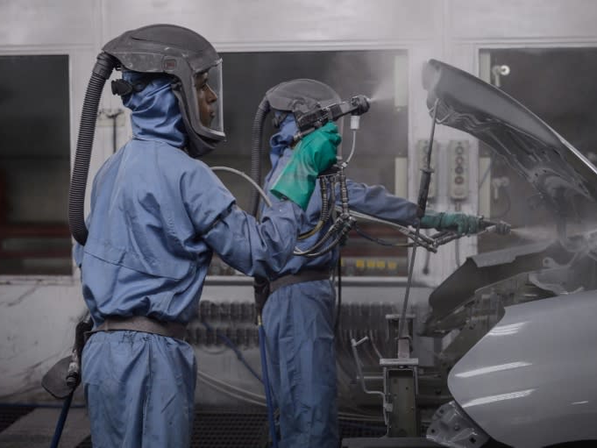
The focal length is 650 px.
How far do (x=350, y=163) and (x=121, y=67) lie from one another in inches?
133

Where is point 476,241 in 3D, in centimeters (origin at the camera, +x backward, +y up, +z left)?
(-453, -12, -124)

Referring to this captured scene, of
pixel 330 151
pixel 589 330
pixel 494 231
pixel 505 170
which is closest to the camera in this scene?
pixel 589 330

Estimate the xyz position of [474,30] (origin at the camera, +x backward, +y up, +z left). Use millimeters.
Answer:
(-4398, 1312, -1193)

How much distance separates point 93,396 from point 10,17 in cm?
364

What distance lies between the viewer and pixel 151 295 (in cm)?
194

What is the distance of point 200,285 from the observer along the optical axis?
2.06m

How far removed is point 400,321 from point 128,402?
1194 millimetres

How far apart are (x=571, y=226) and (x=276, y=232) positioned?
4.77 feet

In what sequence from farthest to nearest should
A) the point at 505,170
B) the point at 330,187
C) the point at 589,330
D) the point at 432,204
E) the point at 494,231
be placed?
the point at 505,170, the point at 432,204, the point at 494,231, the point at 330,187, the point at 589,330

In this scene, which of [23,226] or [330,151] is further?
[23,226]

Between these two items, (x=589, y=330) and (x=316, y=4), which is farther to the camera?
(x=316, y=4)

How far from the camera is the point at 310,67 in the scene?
5.32 m

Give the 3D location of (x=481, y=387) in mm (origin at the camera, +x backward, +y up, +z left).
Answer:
(-1900, -477, -536)

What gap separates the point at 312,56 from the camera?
16.6 ft

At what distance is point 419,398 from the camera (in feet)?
11.7

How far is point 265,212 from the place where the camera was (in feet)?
6.89

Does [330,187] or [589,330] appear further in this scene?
[330,187]

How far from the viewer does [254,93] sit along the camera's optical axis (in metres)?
5.69

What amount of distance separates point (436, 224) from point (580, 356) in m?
1.63

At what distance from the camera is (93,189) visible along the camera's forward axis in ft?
7.09

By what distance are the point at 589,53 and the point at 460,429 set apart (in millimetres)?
3753

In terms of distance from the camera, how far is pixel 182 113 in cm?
206
